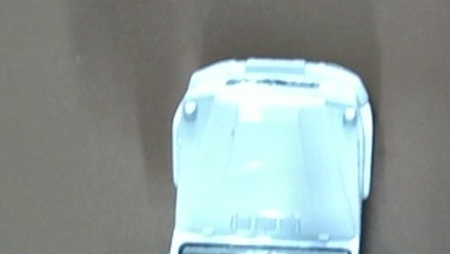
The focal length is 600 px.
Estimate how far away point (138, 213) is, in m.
0.18
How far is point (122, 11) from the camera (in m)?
0.17
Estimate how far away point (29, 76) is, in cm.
17.1
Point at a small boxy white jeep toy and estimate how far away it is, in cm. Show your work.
Position in the image: (271, 205)
Opposite edges: (171, 247), (361, 247)
Size in the image = 361 − 171 = 190 px
Actual size ≈ 4.6 cm
Depth = focal length × actual size ÷ size in the image = 600 × 4.6 ÷ 190 = 14.5 cm
